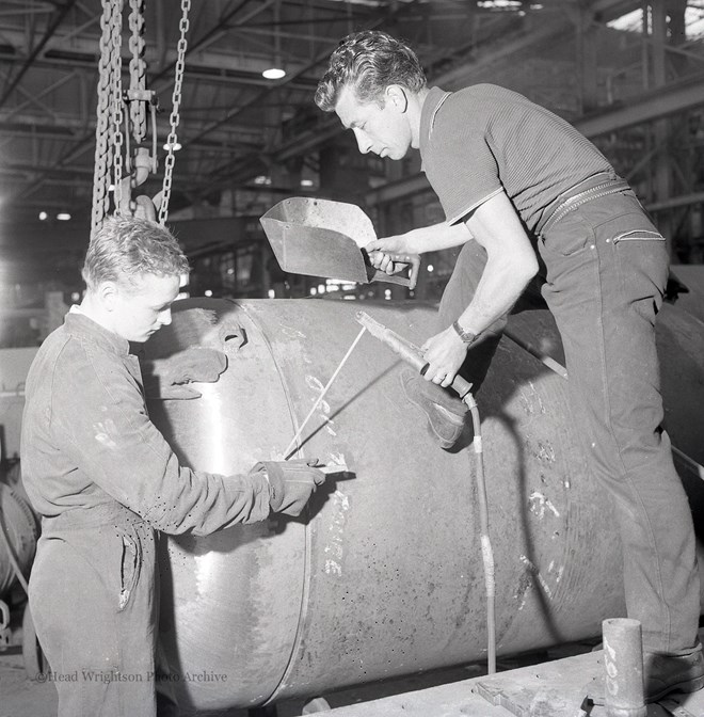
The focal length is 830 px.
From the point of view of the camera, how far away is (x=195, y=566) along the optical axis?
225cm

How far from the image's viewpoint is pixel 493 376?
109 inches

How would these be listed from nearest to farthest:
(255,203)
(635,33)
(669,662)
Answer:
(669,662)
(635,33)
(255,203)

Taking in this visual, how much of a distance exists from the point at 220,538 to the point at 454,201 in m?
1.08

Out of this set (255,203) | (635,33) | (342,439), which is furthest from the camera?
(255,203)

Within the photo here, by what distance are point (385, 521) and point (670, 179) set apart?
403 inches

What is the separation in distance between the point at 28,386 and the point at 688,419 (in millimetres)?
2281

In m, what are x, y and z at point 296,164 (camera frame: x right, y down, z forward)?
(-1.00, -3.45, 14.83)

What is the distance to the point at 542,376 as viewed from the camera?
2.87m

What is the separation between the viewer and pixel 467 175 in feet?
6.73

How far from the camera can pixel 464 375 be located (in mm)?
2553

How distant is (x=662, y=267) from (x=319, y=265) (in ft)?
3.29

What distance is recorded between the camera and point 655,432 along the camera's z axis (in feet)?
6.82

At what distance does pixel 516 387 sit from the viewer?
2.79m

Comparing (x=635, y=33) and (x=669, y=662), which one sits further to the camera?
(x=635, y=33)

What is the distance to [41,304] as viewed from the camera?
19.2 metres

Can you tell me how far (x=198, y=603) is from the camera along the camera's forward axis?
2.25 metres

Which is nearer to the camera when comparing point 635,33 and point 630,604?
point 630,604

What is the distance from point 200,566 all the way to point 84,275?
0.83m

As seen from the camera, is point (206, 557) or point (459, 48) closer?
point (206, 557)

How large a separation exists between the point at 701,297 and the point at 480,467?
2.14 m

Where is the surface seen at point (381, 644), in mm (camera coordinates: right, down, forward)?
(86, 840, 2443)

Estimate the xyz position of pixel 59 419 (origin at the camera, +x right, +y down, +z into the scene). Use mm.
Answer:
(-732, 153, 2082)
